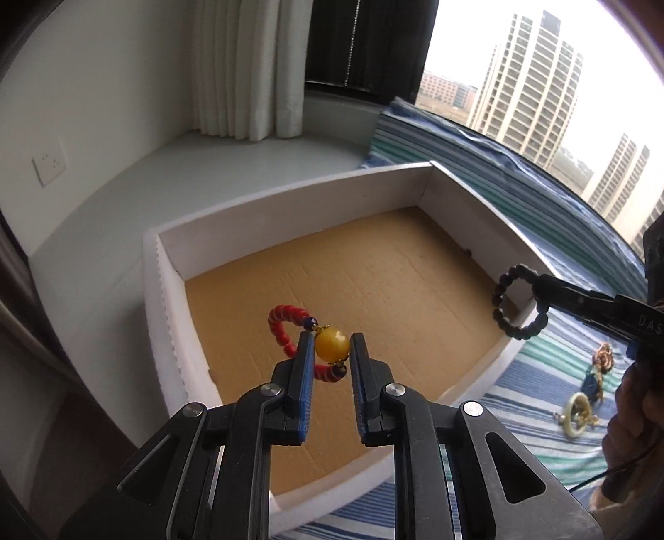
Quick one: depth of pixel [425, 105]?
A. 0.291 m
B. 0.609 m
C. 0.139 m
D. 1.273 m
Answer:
B
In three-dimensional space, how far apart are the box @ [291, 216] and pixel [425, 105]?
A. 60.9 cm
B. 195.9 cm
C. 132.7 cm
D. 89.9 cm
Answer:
A
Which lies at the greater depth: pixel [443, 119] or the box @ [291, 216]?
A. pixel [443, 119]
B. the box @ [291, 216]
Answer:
A
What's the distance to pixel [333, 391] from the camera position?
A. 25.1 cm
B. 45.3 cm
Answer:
A
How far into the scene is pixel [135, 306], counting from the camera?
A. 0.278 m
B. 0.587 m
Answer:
A
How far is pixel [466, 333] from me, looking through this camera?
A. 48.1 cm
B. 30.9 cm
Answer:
B
